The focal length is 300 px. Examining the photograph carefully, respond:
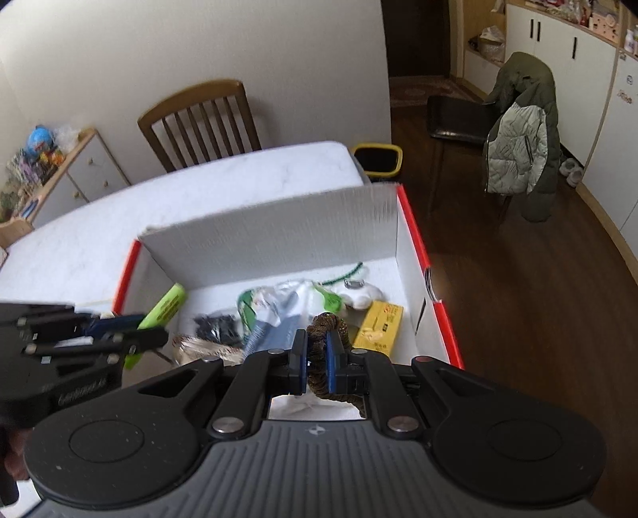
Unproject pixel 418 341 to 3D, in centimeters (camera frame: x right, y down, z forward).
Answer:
(9.7, 7.1, 26.2)

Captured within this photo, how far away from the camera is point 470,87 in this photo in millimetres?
2072

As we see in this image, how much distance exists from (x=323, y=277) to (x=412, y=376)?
0.837 ft

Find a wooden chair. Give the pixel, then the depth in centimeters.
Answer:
[203,120], 98.9 centimeters

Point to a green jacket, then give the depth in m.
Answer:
(518,136), 0.811 m

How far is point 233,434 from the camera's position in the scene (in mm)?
52

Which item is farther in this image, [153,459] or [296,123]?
[296,123]

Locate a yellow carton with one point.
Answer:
(379, 329)

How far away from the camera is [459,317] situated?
1046mm

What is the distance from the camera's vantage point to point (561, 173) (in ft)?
4.404

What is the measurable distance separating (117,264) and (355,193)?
1.346 feet

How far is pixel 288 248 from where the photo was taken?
1.034ft

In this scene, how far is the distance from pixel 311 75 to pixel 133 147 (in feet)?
2.785

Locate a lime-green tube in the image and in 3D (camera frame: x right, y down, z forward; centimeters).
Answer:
(164, 309), at (-11.7, 3.3, 20.8)

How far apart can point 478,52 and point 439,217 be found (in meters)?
1.804

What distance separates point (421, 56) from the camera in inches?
84.06

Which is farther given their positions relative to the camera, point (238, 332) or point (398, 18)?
point (398, 18)

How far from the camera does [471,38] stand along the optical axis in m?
1.755

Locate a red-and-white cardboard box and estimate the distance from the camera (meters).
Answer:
(271, 235), 0.299 meters

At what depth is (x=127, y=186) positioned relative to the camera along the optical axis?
4.032ft

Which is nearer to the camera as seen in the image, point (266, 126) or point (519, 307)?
point (519, 307)

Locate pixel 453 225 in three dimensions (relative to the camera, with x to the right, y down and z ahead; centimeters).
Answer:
(65.3, -19.3, 130.5)

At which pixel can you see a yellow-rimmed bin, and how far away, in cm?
[377,159], 125.7 cm
